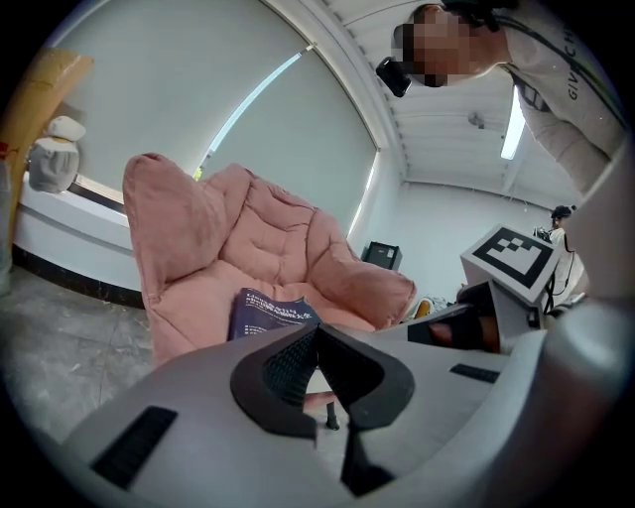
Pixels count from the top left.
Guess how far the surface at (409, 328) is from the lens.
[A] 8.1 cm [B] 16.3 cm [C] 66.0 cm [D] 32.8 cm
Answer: [A]
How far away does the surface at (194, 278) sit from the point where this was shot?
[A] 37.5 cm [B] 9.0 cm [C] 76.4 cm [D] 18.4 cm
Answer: [D]
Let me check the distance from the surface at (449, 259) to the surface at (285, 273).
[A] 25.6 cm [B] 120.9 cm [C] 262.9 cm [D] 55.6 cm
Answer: [C]
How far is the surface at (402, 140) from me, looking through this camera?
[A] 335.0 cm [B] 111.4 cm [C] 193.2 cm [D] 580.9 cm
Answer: [C]
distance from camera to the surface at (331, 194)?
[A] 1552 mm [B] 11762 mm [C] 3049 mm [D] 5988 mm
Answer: [A]
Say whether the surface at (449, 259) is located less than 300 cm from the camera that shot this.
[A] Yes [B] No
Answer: [A]
